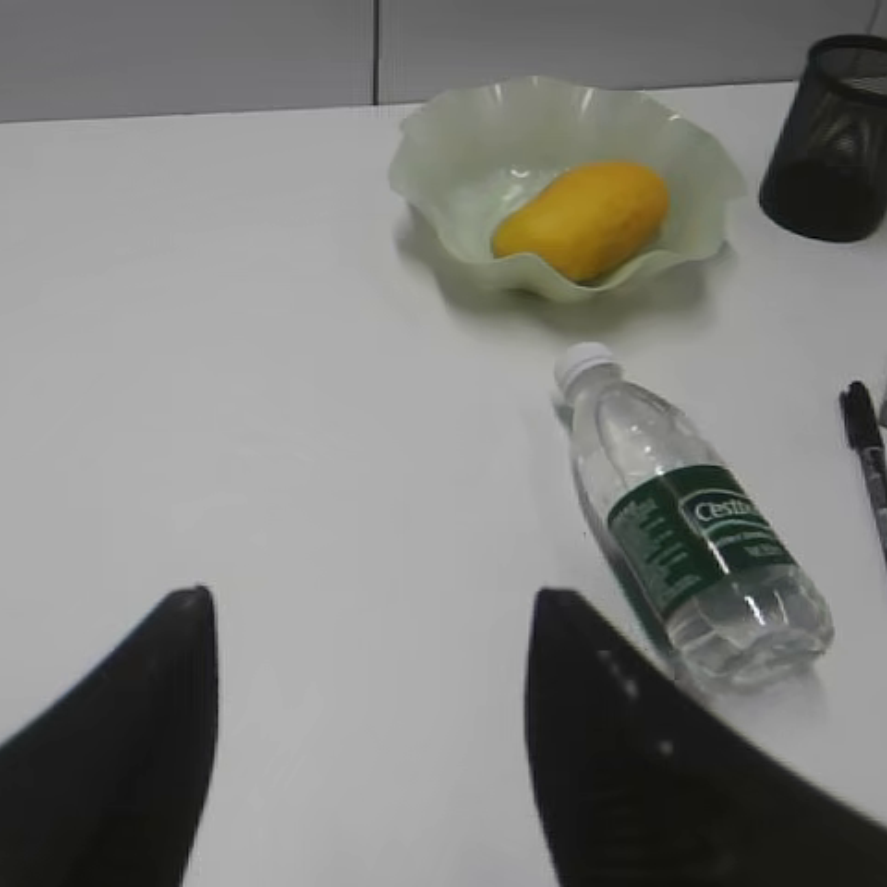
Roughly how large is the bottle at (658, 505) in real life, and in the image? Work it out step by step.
True size ≈ 17.5 cm
Edge pixels: (557, 368), (783, 674)
Size in pixels = √((783 − 557)² + (674 − 368)²) = 380 px
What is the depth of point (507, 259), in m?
0.50
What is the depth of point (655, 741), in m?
0.08
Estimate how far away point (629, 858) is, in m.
0.08
